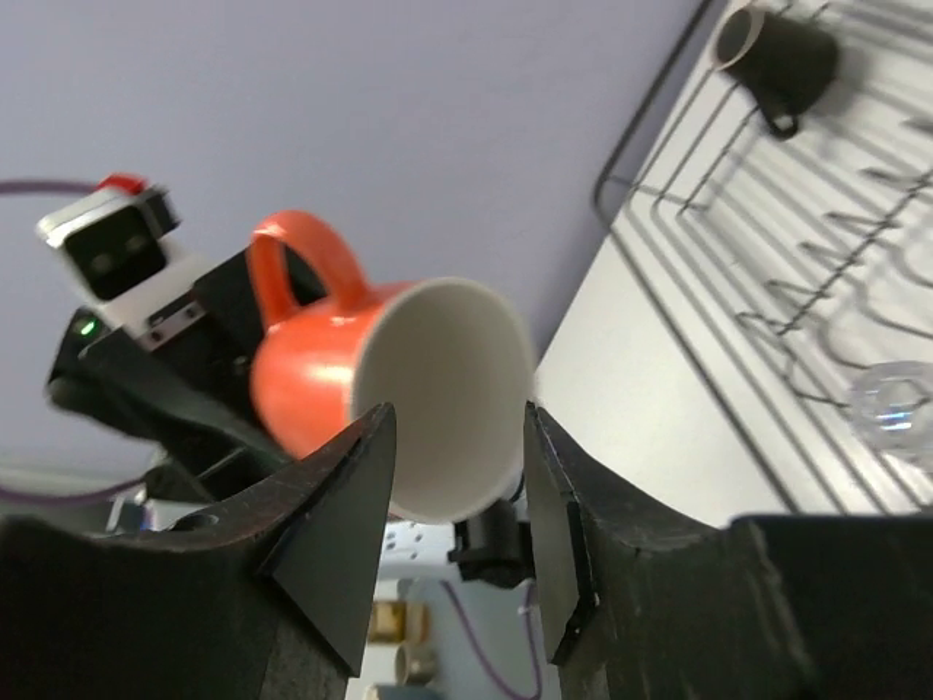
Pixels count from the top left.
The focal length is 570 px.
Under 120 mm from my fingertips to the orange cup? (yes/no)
Yes.
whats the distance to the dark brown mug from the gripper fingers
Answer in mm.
438 mm.
